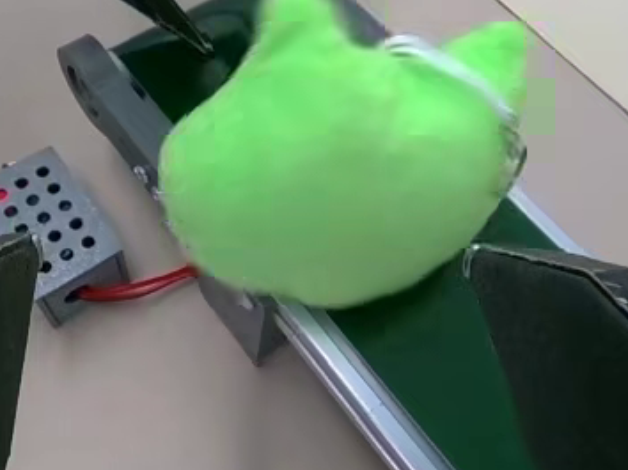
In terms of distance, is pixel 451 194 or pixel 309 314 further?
pixel 309 314

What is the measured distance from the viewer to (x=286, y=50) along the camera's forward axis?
0.169m

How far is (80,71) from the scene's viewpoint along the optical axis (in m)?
0.253

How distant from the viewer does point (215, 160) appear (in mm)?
178

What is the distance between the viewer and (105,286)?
0.909 ft

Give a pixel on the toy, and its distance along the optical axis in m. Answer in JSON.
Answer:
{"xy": [348, 158], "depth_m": 0.174}

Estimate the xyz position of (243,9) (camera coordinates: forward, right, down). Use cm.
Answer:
(28.2, -2.8, -9.1)

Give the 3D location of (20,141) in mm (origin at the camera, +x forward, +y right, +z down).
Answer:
(313, -137, -44)

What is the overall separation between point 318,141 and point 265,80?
0.020 meters

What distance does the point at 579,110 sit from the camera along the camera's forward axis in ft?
1.219

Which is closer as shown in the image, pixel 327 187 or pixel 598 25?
pixel 327 187

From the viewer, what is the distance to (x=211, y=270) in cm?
20.3

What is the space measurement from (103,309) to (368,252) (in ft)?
0.442

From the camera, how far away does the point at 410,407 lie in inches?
8.57

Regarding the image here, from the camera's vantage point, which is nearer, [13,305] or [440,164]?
[13,305]

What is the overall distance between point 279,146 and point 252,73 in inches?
0.77

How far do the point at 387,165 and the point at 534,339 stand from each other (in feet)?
0.295

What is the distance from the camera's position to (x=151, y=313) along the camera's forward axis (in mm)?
285
